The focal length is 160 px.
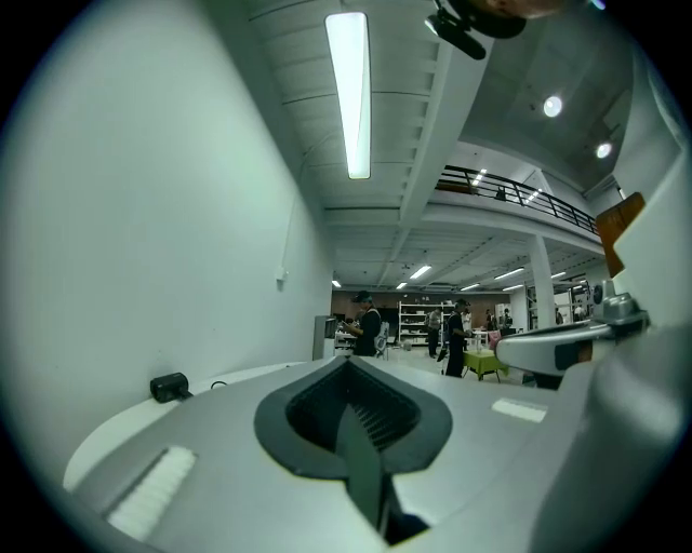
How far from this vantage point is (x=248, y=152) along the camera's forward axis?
694 millimetres

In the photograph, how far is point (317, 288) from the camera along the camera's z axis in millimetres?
2201

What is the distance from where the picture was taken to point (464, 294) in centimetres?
484.5

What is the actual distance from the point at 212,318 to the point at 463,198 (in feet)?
9.89

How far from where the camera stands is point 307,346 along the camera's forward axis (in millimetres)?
1789

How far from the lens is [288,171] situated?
1.19m

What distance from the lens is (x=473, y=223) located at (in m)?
1.95

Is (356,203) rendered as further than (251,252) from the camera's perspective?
Yes

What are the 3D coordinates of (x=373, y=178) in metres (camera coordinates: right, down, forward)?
(0.332, -1.128, 1.743)

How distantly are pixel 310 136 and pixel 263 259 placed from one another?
4.168 feet

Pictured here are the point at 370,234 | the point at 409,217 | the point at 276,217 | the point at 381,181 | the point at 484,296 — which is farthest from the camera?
the point at 484,296

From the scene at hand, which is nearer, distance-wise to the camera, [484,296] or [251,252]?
[251,252]

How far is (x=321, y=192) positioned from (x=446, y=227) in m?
1.90

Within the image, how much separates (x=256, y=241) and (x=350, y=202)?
169.8 cm

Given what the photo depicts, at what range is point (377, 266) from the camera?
14.280ft

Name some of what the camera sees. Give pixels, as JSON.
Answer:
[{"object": "hair dryer", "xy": [168, 386]}]

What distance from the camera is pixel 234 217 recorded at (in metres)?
0.68

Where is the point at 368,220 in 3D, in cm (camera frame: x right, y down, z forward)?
(33.9, -79.2, 234.5)
